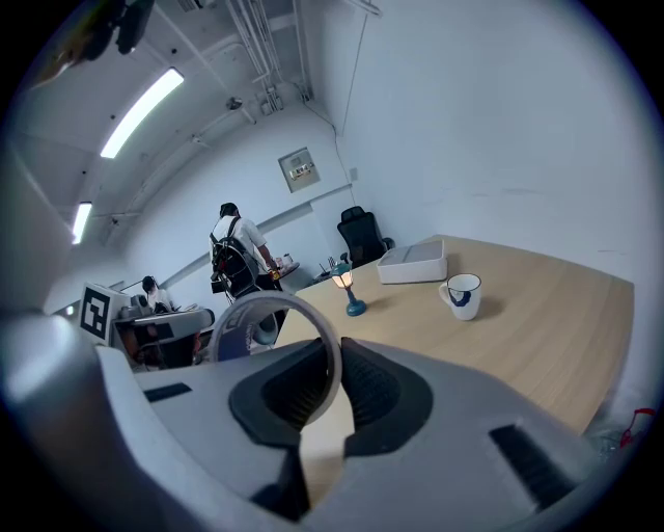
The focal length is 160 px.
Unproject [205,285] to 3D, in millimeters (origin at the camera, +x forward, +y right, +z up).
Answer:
(2397, -2358, -463)

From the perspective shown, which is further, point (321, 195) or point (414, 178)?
point (321, 195)

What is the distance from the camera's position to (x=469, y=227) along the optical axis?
24.84 inches

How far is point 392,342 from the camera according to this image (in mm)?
347

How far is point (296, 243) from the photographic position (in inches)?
91.50

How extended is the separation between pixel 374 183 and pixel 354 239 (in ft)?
2.562

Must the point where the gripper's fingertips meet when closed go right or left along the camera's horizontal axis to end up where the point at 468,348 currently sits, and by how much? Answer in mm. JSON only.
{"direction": "right", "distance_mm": 283}

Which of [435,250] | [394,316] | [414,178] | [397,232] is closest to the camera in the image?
[394,316]

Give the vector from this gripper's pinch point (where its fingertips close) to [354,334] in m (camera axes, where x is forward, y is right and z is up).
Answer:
(0.326, 0.070, -0.165)

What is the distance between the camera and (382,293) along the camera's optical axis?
22.67 inches

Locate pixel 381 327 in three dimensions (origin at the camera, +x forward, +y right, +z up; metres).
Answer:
(0.413, 0.137, -0.193)

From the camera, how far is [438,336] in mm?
299

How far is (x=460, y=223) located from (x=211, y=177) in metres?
3.153

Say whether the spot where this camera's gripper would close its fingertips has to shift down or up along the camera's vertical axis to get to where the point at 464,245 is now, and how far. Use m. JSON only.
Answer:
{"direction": "up", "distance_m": 0.123}

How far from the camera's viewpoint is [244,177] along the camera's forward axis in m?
2.005

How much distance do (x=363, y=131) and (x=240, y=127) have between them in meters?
2.085

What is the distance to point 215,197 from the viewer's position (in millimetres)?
2034

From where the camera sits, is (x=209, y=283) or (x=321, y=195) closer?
(x=321, y=195)

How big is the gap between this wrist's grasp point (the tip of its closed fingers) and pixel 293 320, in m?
0.603

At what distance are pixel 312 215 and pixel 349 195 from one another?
0.608 m

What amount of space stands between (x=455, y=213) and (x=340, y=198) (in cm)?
171.5

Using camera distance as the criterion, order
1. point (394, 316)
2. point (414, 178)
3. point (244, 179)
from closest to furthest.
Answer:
point (394, 316) → point (414, 178) → point (244, 179)

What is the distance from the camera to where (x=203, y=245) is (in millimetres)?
2175

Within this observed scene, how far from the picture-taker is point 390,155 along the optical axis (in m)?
1.024

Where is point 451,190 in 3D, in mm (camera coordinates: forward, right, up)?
(648, 611, 359)

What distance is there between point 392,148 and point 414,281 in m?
0.992

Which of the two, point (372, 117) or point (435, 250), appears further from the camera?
point (372, 117)
